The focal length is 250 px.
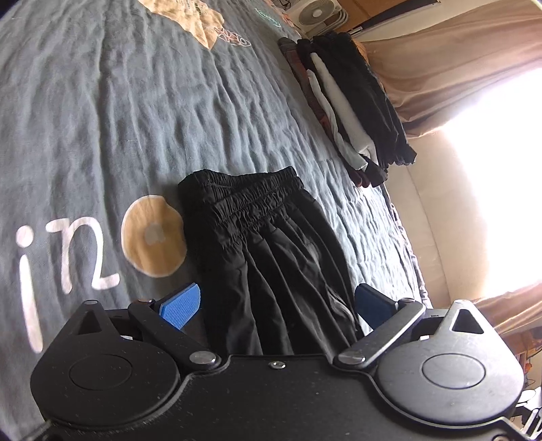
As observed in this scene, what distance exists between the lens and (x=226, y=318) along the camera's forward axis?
0.166 m

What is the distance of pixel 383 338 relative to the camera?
0.069m

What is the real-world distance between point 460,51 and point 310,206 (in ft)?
5.185

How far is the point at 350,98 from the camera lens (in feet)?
1.694

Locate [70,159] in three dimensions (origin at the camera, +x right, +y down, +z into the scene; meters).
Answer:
(-0.133, -0.042, 0.120)

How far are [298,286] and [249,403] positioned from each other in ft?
0.600

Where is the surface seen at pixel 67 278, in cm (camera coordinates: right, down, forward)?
(-11.4, 3.0, 10.1)

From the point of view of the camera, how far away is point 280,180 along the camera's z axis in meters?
0.266

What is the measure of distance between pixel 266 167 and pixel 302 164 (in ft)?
0.278

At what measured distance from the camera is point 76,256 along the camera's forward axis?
110 mm

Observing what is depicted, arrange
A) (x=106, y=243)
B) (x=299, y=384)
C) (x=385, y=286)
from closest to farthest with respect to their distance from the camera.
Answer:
1. (x=299, y=384)
2. (x=106, y=243)
3. (x=385, y=286)

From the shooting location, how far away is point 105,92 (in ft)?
0.503

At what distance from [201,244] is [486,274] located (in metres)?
1.665

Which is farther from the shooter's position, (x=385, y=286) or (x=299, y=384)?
(x=385, y=286)

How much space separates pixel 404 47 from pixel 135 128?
1640mm

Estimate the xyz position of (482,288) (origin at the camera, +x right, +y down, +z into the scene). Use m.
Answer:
(1.275, 0.399, 1.137)

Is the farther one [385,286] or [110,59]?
[385,286]

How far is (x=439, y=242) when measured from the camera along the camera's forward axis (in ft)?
4.258

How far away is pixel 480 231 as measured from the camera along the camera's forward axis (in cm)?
114.1

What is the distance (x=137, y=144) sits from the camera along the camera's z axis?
16.8 centimetres

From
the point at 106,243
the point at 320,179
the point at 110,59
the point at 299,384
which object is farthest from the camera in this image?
the point at 320,179

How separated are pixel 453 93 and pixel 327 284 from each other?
4.672ft

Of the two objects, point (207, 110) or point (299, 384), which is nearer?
point (299, 384)
